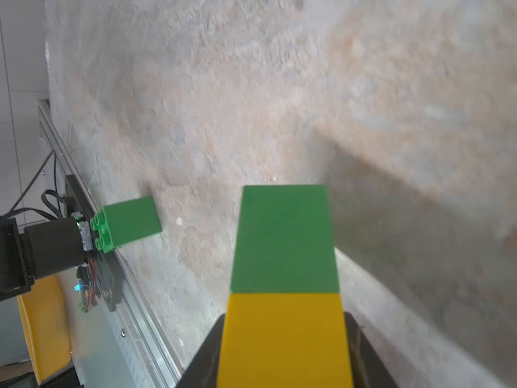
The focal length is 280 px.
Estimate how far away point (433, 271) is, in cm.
9.7
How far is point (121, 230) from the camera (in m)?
0.222
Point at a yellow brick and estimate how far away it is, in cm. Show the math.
Location: (267, 320)
Edges: (221, 345), (347, 345)
Size in pixels = 347 − 221 = 126 px
Real size ≈ 3.6 cm
Distance = focal length × real size ÷ size in pixels = 280 × 3.6 ÷ 126 = 8.0 cm
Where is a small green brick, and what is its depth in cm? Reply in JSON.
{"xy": [125, 221], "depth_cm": 22.5}
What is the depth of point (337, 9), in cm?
10.7
